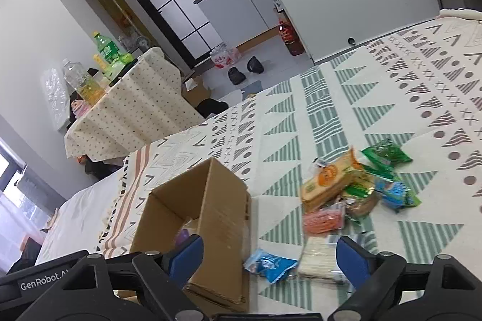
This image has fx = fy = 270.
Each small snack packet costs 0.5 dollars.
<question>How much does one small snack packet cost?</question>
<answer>One small snack packet costs 0.5 dollars.</answer>
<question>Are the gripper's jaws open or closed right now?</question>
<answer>The gripper is open.</answer>
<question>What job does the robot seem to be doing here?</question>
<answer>Packing snacks into a cardboard box</answer>
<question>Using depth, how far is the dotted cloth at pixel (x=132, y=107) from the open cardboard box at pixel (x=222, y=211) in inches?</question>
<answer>29.9 inches</answer>
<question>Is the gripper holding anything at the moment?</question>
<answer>No, nothing visible</answer>
